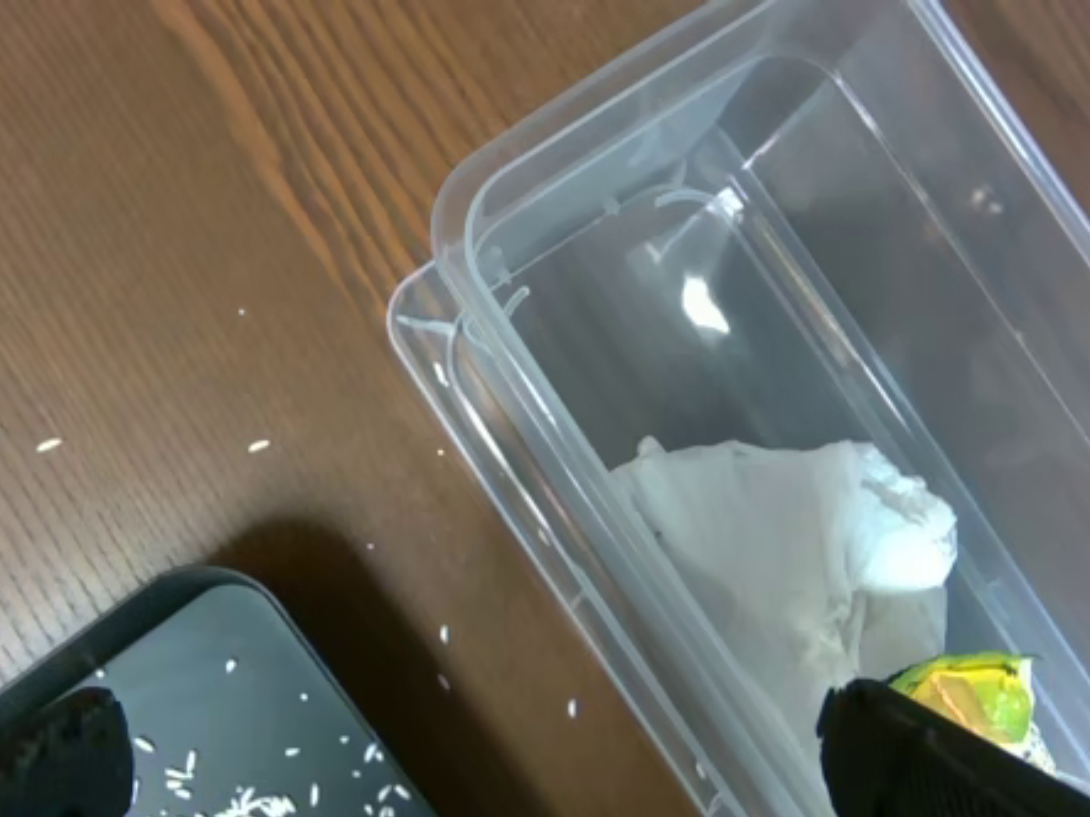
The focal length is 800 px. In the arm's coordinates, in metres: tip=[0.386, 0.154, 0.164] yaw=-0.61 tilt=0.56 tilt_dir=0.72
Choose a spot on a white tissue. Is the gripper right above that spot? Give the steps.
White tissue: pixel (805, 540)
Going straight down, the gripper lands at: (390, 589)
Error right in the image ≈ 0.128 m
Error up in the image ≈ 0.018 m
Image right, in the arm's axes = (cos(yaw), sin(yaw)) = (cos(-0.61), sin(-0.61)) = (0.820, -0.573)
Image up, in the arm's axes = (-sin(yaw), cos(yaw)) = (0.573, 0.820)
Move = error right × image right + error up × image up = 0.128 × (0.820, -0.573) + 0.018 × (0.573, 0.820) = (0.115, -0.059) m
New position = tip + move = (0.386, 0.154) + (0.115, -0.059) = (0.501, 0.095) m
Length of the move = √(0.115² + (-0.059)²) = 0.129 m
Lined up (within 0.02 m)? 0.129 ≥ 0.02, so no
